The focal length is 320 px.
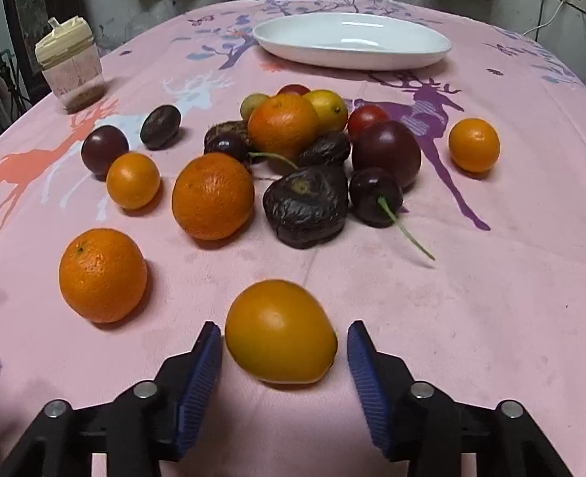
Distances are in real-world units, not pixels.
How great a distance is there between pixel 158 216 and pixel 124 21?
161.3 centimetres

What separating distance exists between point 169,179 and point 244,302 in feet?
0.431

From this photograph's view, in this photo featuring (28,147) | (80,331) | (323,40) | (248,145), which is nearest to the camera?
(80,331)

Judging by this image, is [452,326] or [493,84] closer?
[452,326]

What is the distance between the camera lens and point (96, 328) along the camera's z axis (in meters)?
0.131

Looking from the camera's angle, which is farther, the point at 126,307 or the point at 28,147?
the point at 28,147

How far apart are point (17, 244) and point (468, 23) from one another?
860 millimetres

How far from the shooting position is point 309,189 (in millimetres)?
156

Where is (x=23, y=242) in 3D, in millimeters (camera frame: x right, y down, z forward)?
(-201, 1, 175)

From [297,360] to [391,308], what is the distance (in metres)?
0.054

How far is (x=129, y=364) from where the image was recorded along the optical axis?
0.118 metres

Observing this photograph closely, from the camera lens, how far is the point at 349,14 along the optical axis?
0.419 meters

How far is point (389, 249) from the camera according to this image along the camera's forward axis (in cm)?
15.2

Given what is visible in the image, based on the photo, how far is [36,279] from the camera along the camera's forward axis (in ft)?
0.501

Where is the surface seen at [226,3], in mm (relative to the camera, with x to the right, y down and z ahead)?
(-170, -619, 655)

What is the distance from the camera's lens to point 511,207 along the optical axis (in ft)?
0.547

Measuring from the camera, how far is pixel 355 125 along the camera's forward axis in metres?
0.203
